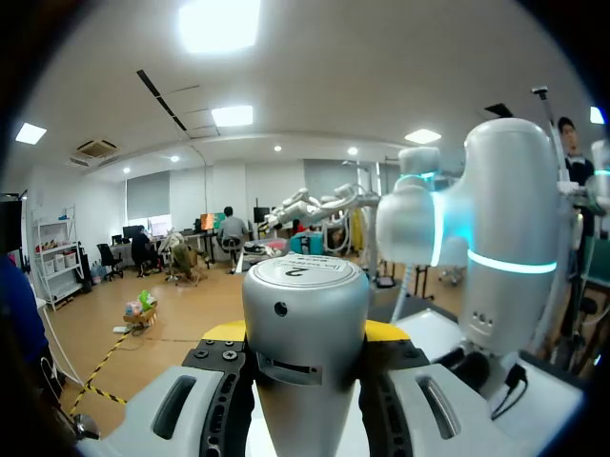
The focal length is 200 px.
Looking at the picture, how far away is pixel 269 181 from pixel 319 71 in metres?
3.245

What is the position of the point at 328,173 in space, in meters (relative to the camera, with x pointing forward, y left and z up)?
(4.939, -0.466, 1.573)

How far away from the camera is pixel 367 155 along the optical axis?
4.812m

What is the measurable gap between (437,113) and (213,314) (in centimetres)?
429.7

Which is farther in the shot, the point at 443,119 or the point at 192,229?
the point at 192,229

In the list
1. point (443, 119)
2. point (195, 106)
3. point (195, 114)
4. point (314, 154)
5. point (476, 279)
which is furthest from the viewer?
point (314, 154)

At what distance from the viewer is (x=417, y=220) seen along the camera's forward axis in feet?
0.645

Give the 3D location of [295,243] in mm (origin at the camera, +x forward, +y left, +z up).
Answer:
(1448, 100, -54)

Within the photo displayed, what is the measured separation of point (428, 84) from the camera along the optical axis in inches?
63.77

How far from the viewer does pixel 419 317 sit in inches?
20.72

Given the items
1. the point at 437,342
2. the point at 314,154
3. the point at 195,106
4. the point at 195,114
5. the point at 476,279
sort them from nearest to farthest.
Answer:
the point at 476,279 < the point at 437,342 < the point at 195,106 < the point at 195,114 < the point at 314,154

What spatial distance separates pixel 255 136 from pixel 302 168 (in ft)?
5.810

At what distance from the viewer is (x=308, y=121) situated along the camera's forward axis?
3.046 m

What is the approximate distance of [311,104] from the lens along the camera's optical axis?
96.69 inches

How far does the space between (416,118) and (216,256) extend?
201.26 inches

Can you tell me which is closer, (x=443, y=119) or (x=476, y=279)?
(x=476, y=279)

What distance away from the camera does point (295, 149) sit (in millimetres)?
4262

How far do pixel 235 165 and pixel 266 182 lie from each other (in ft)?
2.877

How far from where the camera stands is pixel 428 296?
213.0 cm

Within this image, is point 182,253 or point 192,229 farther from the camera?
point 192,229

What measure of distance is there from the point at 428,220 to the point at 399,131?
161.67 inches

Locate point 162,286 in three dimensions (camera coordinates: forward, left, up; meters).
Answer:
(2.824, 2.631, -0.900)

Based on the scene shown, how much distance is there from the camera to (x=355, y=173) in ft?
16.677
